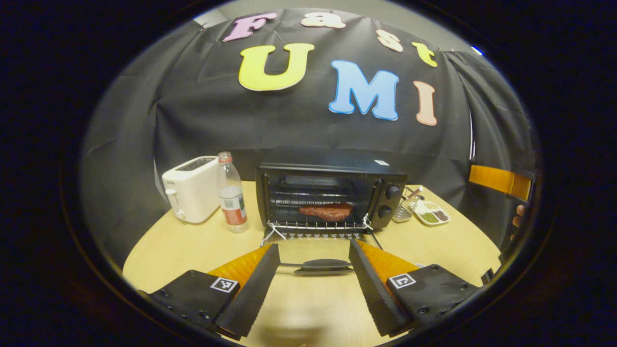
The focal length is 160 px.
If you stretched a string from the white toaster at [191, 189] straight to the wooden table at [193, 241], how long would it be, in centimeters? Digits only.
16
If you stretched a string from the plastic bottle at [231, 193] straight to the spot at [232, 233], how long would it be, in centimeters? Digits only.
15
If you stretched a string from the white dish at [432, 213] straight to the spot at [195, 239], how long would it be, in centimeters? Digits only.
82
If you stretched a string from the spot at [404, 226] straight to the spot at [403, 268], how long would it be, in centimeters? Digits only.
44
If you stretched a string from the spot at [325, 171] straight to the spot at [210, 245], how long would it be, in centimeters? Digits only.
36
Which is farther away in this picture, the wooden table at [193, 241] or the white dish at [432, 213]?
white dish
